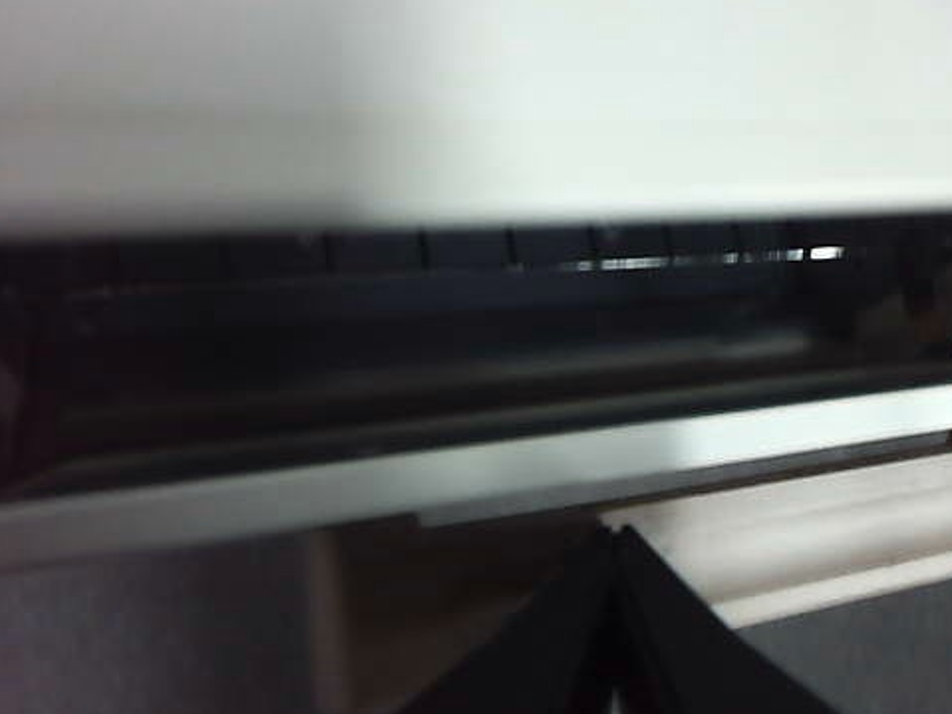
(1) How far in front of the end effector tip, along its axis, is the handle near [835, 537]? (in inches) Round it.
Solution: ~2 in
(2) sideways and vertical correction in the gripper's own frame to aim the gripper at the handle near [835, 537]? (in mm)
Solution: 43 mm to the right; 22 mm down
